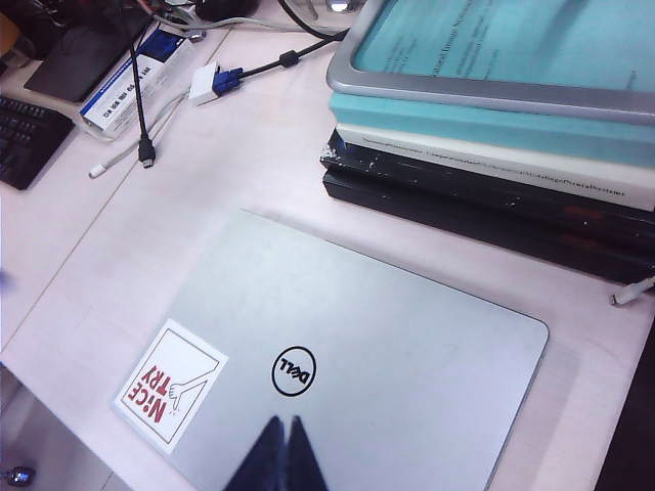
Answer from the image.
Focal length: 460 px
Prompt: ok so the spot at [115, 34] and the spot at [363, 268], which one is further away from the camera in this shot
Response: spot at [115, 34]

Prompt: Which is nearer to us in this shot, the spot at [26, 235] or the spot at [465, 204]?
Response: spot at [465, 204]

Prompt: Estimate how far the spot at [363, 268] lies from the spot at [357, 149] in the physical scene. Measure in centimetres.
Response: 11.0

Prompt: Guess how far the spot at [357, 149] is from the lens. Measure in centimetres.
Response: 42.6

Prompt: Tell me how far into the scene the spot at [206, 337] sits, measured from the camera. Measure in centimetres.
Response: 43.4

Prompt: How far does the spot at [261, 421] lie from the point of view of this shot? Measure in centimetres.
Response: 37.3

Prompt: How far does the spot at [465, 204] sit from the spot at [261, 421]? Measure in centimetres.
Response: 23.9

